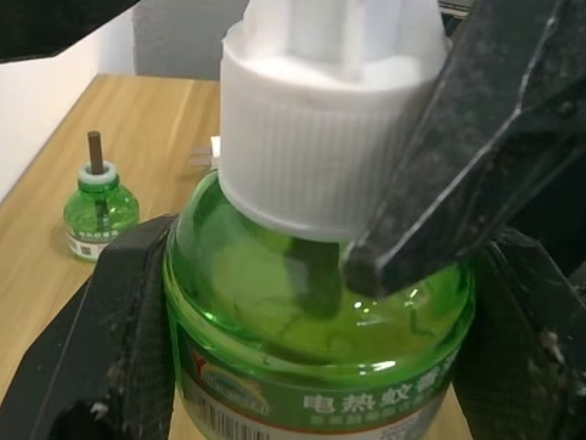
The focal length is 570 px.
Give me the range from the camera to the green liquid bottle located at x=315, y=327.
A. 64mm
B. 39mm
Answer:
A.
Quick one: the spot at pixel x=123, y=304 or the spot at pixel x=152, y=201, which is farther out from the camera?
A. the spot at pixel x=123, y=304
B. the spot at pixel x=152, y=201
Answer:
B.
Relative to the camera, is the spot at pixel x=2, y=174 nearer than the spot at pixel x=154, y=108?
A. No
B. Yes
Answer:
B.
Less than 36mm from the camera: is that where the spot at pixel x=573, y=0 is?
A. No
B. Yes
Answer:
A.
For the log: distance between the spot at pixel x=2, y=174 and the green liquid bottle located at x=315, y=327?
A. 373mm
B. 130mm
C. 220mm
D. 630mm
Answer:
A.
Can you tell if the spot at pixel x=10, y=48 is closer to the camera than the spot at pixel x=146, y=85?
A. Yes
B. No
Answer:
A.
